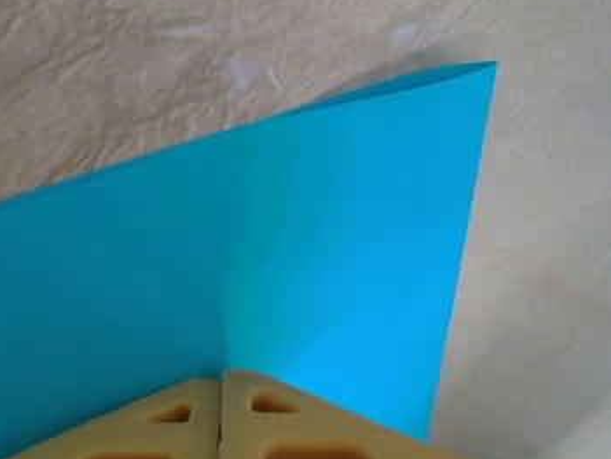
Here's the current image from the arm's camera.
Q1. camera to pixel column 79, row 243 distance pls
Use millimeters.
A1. 69

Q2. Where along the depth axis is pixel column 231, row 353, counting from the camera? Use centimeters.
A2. 9.3

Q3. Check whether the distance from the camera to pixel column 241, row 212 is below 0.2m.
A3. Yes.

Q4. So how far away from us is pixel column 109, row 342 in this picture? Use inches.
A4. 3.0

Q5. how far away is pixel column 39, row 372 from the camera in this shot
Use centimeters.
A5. 7.3

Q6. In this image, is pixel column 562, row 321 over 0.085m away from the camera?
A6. Yes.

